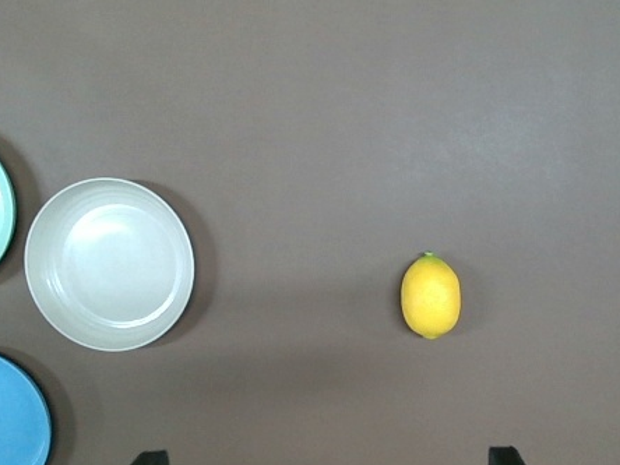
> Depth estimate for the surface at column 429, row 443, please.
60.8 centimeters
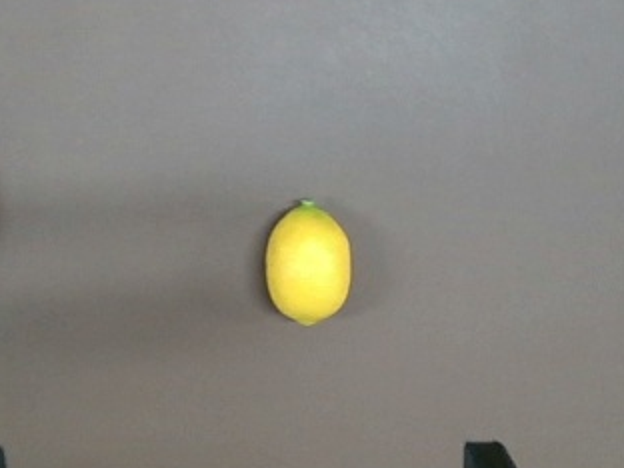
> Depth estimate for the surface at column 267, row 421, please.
63.7 centimeters
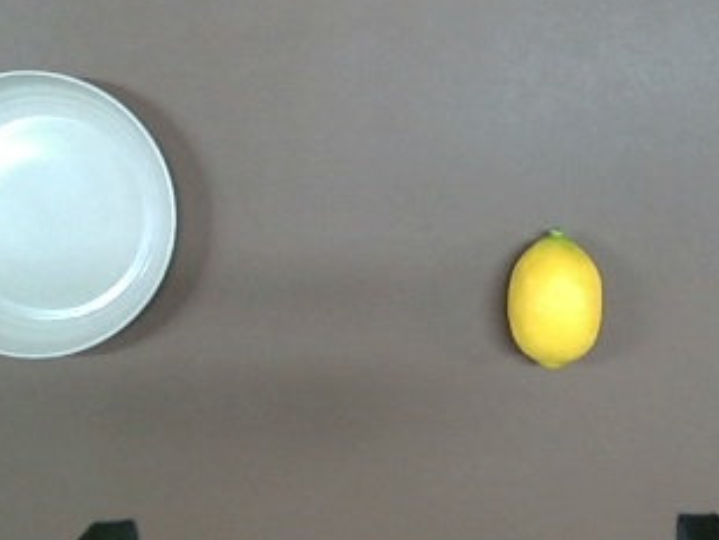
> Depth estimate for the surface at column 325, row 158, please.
64.5 centimeters
